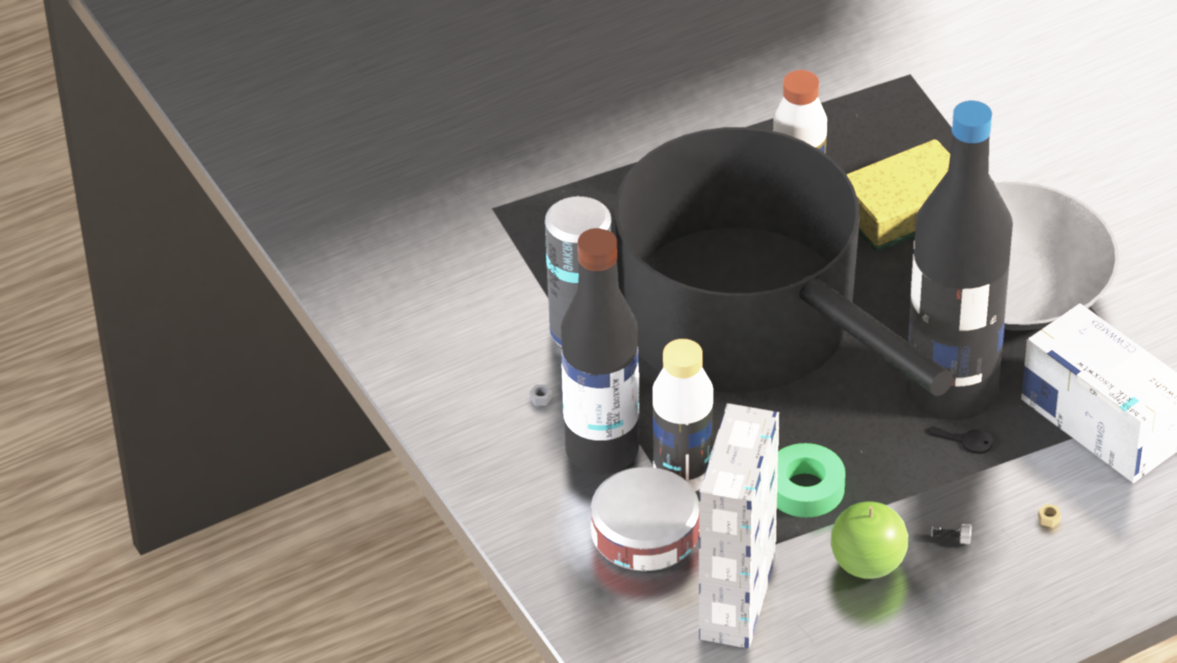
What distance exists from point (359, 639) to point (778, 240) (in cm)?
97.2

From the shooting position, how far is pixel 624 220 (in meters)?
3.009

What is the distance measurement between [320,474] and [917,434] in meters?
1.235

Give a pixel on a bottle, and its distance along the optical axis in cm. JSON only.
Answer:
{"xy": [962, 273], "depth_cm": 283.4}

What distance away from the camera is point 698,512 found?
2.846m

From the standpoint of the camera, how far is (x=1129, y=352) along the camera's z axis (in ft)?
9.524

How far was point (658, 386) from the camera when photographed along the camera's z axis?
2841mm

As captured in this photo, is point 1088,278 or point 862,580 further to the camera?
point 1088,278

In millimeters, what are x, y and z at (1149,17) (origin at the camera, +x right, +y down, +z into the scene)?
(510, -285, 3297)

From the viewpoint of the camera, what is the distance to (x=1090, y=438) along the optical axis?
2.916 m

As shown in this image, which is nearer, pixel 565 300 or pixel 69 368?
pixel 565 300

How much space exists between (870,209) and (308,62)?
54.9 centimetres

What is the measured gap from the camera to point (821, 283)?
2.900m

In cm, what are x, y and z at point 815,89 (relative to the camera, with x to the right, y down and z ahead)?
(18.9, -20.1, 302.6)

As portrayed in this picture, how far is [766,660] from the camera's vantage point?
9.123 feet

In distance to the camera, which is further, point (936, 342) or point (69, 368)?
point (69, 368)

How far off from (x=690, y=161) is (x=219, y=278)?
85.3 cm

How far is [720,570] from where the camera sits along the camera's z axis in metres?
2.732

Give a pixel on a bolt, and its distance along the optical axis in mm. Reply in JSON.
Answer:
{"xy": [955, 533], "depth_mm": 2855}
